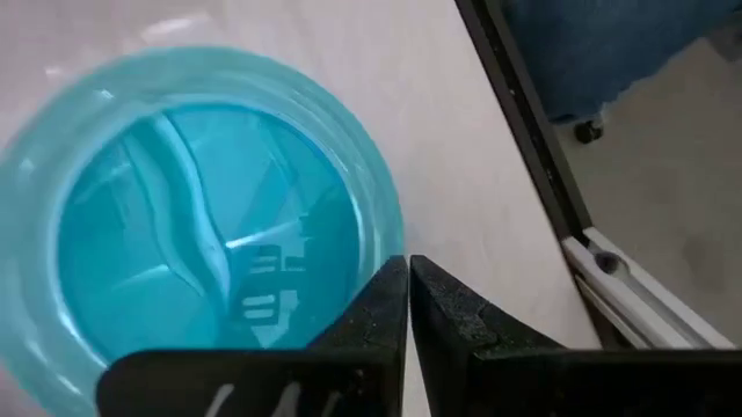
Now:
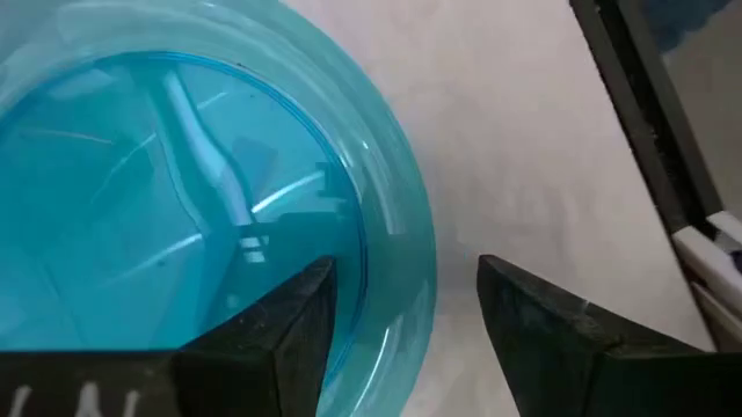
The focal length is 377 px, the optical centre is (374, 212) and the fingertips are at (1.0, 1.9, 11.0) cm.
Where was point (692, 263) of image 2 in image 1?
[574, 262]
